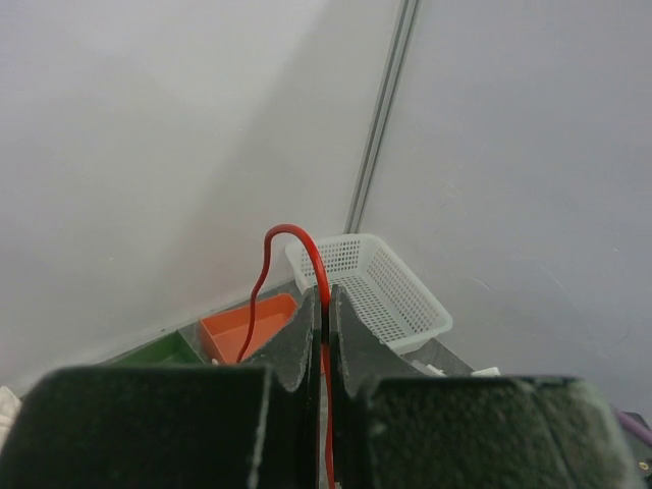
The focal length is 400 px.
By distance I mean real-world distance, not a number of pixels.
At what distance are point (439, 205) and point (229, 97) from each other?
0.485 m

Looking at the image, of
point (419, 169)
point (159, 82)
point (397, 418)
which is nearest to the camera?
point (397, 418)

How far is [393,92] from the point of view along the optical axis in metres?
0.875

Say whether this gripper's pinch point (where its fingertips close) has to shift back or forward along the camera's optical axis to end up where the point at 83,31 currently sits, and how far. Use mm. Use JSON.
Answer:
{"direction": "forward", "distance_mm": 322}

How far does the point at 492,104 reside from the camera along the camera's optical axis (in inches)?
28.81

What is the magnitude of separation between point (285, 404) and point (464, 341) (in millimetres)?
947

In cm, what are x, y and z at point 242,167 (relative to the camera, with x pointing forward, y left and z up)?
(73.7, 16.4, 14.5)

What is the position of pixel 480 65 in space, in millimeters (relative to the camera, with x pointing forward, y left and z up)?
(729, -274, 332)

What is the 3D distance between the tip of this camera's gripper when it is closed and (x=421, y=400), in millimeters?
118

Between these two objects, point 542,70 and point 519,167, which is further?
point 519,167

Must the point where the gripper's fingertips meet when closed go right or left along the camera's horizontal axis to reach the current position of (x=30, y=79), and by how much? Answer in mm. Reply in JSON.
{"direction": "left", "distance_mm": 351}

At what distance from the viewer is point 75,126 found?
1.699 feet

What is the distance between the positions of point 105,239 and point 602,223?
809 mm

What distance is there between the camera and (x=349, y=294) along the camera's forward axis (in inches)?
38.72

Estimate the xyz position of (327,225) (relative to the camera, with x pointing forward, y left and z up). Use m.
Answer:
(1.014, 0.010, 0.052)

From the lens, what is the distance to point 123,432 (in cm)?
3.1

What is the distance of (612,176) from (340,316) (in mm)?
693

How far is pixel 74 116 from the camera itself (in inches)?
20.11

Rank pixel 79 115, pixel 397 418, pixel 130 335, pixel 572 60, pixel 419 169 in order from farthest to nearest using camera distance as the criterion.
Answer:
pixel 419 169
pixel 130 335
pixel 572 60
pixel 79 115
pixel 397 418

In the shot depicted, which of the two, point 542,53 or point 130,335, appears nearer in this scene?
point 542,53

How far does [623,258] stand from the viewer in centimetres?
64.4

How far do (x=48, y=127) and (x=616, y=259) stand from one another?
860 mm

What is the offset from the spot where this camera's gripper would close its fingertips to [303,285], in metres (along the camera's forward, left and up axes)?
(0.696, 0.059, -0.065)

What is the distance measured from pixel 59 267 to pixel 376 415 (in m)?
0.707

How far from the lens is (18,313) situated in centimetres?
59.6

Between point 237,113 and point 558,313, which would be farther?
point 558,313

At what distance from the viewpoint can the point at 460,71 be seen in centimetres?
75.9
